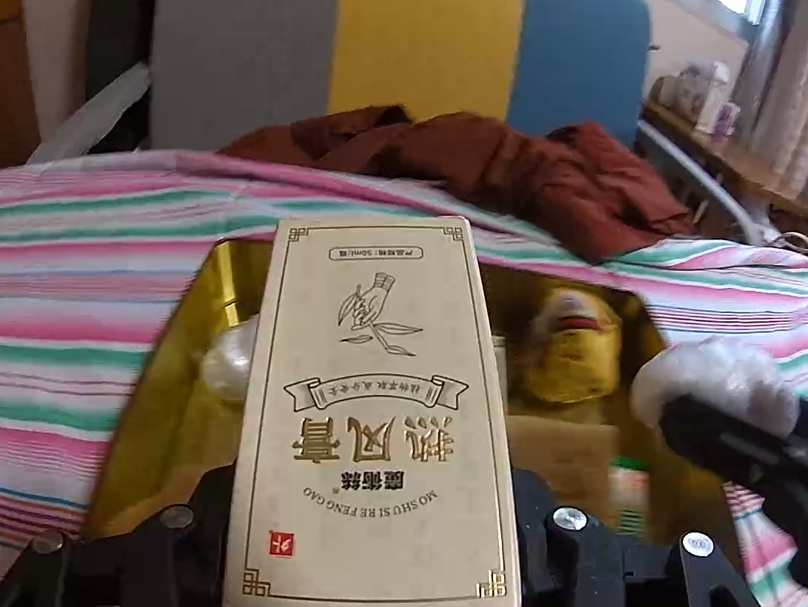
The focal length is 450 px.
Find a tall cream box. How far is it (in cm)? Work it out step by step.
Pixel: (374, 422)
Edge pixels: (242, 423), (504, 423)
Size in pixels = 504 - 242 = 262 px
Real size ≈ 5.0 cm
Distance from the camera = focal length × real size / size in pixels = 450 × 5.0 / 262 = 8.6 cm
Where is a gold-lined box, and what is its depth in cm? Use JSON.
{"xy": [168, 356], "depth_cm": 19.7}
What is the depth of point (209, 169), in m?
0.405
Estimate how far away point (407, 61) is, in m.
0.797
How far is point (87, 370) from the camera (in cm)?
23.6
